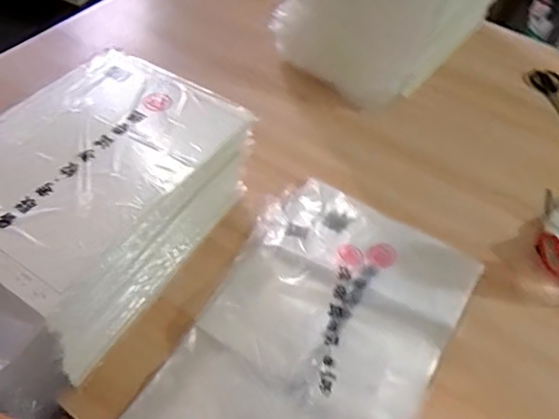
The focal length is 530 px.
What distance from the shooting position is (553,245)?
31.80 inches

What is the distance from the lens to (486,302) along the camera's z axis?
0.763 meters

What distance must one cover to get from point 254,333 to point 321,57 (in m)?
0.581

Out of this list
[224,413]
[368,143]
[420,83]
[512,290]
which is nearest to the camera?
[224,413]

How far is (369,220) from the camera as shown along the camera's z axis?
836 millimetres

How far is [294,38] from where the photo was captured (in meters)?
1.034

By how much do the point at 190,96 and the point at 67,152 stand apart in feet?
0.628

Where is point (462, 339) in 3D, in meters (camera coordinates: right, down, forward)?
(0.243, 0.174, 0.724)

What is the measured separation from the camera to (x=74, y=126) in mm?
665

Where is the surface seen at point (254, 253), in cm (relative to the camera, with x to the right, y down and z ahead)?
(-3.8, 6.6, 77.5)

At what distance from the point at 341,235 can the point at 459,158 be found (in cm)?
28.8

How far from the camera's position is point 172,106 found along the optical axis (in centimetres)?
71.4

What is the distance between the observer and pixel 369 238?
31.95 inches

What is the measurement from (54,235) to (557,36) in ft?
7.935

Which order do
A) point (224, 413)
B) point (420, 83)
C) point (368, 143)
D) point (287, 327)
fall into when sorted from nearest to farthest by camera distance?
point (224, 413) < point (287, 327) < point (368, 143) < point (420, 83)

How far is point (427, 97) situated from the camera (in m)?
1.033

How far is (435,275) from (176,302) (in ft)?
1.226

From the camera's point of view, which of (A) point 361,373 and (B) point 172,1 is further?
(B) point 172,1

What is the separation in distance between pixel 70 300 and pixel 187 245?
0.245 metres

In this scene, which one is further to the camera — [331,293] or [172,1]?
[172,1]

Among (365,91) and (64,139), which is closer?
(64,139)

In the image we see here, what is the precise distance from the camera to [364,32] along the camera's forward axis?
0.980 meters

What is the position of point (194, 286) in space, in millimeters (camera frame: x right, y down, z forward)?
(-120, 110, 738)
